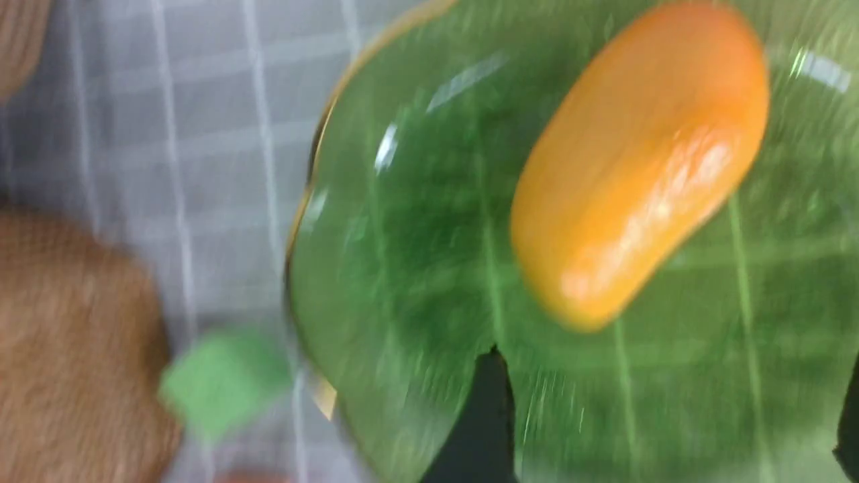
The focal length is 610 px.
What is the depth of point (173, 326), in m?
0.293
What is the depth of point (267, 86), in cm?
28.3
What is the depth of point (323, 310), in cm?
24.0
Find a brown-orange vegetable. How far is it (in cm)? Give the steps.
Position in the image: (642, 156)
Edges: (523, 273), (752, 31)
Span in the image = √((752 − 523)² + (273 − 31)²) = 333 px
True span ≈ 10.8 cm
Distance from the camera = focal length × true span / span in the image = 610 × 10.8 / 333 = 19.8 cm
